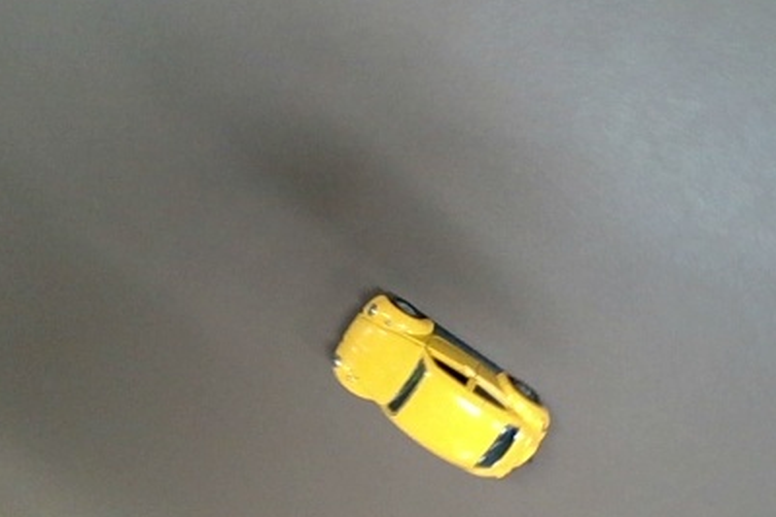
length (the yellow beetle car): 10 centimetres
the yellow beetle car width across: 5 centimetres
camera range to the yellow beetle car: 33 centimetres
